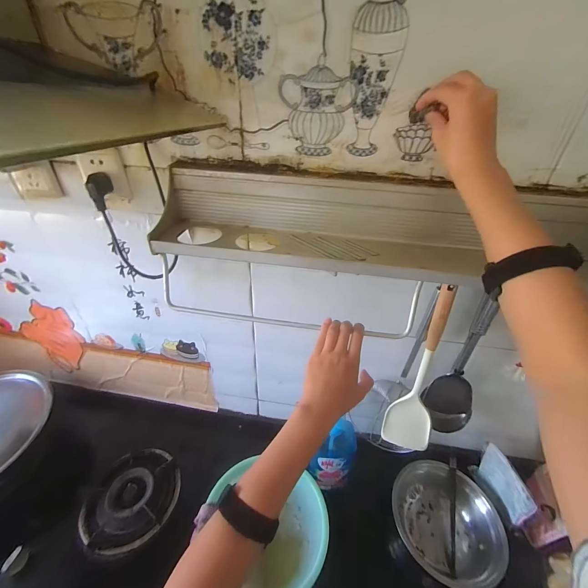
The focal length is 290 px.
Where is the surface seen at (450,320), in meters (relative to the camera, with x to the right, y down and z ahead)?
(0.332, 0.056, 0.606)

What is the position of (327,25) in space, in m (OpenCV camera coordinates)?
(0.042, -0.334, 0.357)

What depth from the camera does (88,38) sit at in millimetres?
398

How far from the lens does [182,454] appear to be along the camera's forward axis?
33.94 inches

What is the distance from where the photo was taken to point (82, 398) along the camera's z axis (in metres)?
1.063

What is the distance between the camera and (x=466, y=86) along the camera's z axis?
1.029 feet

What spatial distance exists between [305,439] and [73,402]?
109.3cm

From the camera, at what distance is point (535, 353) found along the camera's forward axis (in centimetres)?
24.0

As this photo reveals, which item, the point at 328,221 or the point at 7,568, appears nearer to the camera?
the point at 328,221

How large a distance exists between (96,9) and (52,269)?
1.745ft

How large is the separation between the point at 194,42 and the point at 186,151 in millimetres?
140

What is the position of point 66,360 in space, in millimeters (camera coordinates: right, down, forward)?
(-675, 198, 850)

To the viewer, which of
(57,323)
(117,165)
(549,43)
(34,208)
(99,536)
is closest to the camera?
(549,43)

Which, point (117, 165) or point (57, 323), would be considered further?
point (57, 323)

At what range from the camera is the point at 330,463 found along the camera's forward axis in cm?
65.4

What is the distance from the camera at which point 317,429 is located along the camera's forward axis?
35.8 cm

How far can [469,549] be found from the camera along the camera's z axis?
0.675 metres

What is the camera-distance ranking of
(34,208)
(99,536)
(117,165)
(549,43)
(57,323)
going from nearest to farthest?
(549,43), (117,165), (34,208), (99,536), (57,323)

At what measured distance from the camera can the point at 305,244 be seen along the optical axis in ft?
1.427

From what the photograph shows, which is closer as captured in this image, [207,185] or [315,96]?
[315,96]

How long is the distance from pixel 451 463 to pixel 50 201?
3.605 ft

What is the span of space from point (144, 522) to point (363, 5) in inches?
40.93

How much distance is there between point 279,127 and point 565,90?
374 mm
